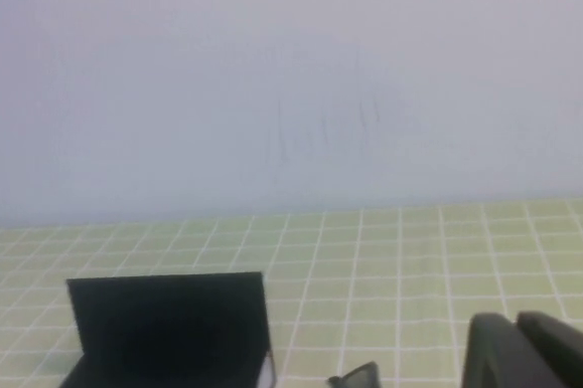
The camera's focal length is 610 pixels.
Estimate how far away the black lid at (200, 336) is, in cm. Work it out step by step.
Physical size ≈ 15.7 cm
Edges: (80, 336), (268, 336)
Apparent size = 268 − 80 = 188 px
Depth = focal length × physical size / apparent size = 610 × 15.7 / 188 = 50.9 cm
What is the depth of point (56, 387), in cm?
55.6
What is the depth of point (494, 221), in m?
0.716
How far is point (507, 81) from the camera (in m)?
0.707
